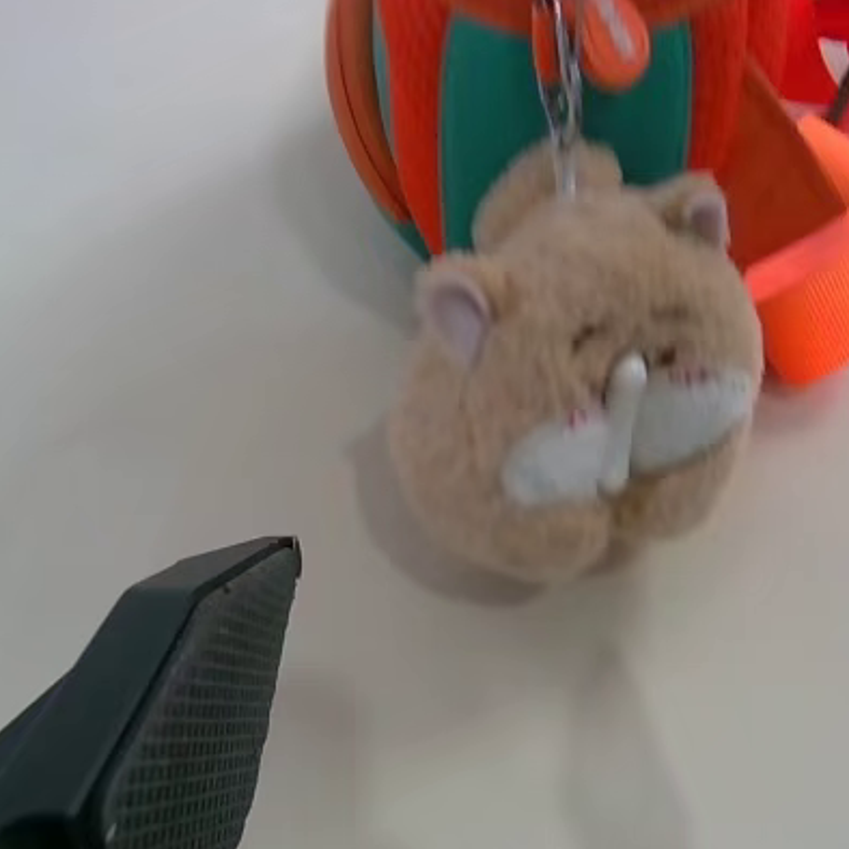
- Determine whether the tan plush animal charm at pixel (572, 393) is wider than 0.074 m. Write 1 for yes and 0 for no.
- 0
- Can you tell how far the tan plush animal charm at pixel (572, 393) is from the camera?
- 13.7 cm
